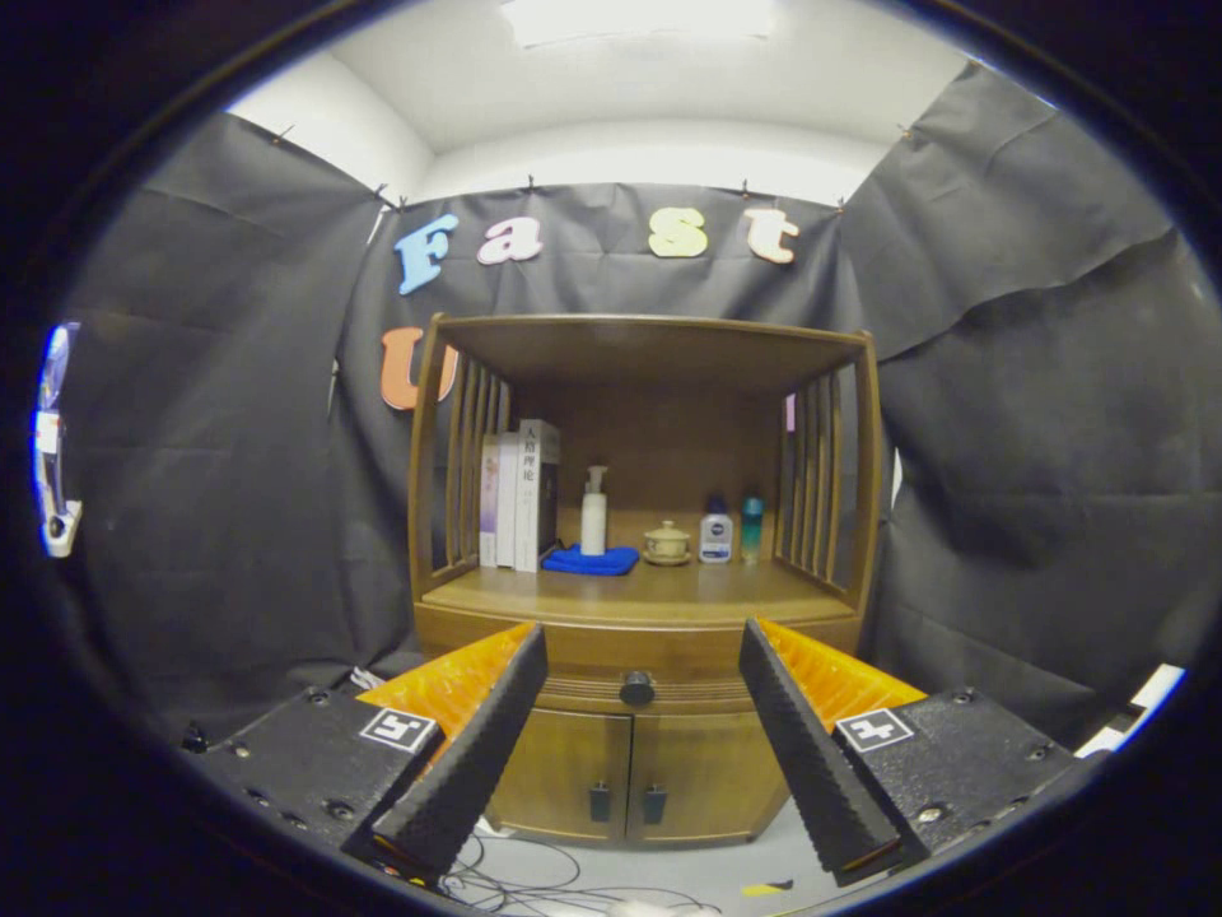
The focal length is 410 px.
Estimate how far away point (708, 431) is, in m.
0.78
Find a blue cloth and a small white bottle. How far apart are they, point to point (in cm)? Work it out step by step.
Blue cloth: pixel (567, 562), depth ≈ 63.4 cm
Small white bottle: pixel (595, 504), depth ≈ 72.8 cm
Difference across the image ≈ 10.3 cm
Depth difference = 72.8 − 63.4 = 9.4 cm
Distance = √(difference across the image² + depth difference²) = √(10.3² + 9.4²) = 13.9 cm
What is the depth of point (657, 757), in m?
0.39
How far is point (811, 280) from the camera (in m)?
1.15
